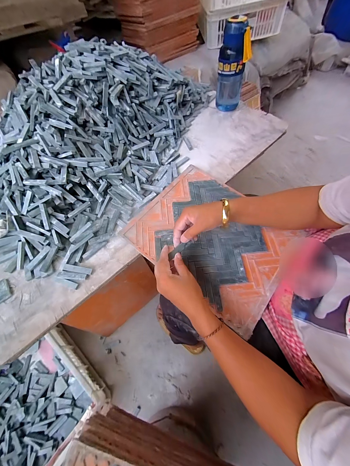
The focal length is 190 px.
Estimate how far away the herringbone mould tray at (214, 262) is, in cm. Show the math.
Edge pixels: (144, 206), (267, 306)
Real size ≈ 38.2 cm
Size in the image = sqrt((267 - 144)^2 + (306 - 206)^2) = 159 px
Depth = focal length * real size / size in the image = 190 * 38.2 / 159 = 45.6 cm
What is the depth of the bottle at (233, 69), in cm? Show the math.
Edge pixels: (243, 15), (223, 111)
Real size ≈ 32.6 cm
Size in the image = sqrt((243 - 223)^2 + (111 - 15)^2) = 98 px
Depth = focal length * real size / size in the image = 190 * 32.6 / 98 = 63.2 cm
